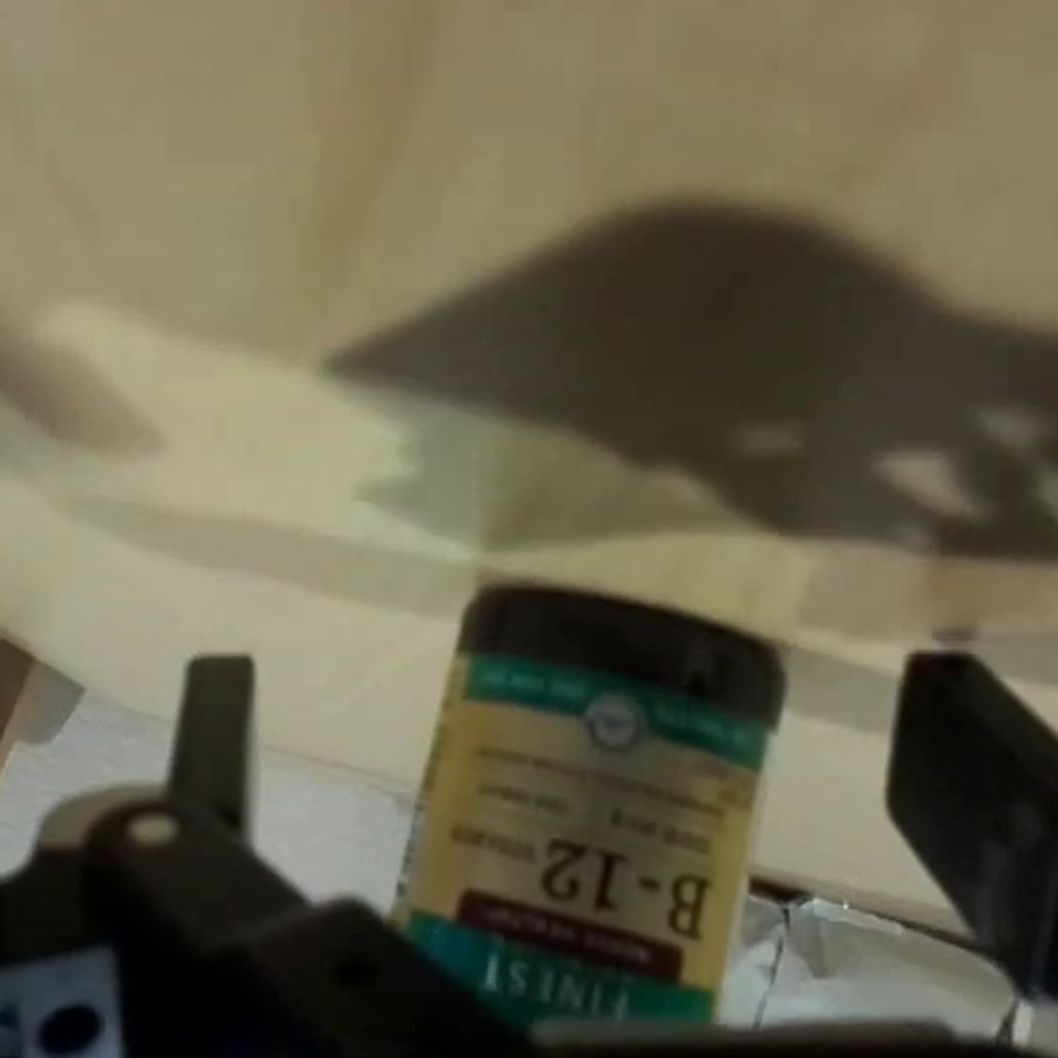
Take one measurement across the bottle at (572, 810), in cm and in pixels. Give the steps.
Real span ≈ 4.7 cm
Opposite edges: (422, 778), (750, 848)
Span in the image = √((750 − 422)² + (848 − 778)²) = 335 px
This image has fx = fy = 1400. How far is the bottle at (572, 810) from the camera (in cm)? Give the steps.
Depth = focal length × real span ÷ span in the image = 1400 × 4.7 ÷ 335 = 19.6 cm
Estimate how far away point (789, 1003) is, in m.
0.80
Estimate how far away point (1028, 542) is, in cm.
13.5
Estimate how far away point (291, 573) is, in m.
0.24
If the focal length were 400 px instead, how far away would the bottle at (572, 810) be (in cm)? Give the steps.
Depth = focal length × real span ÷ span in the image = 400 × 4.7 ÷ 335 = 5.6 cm
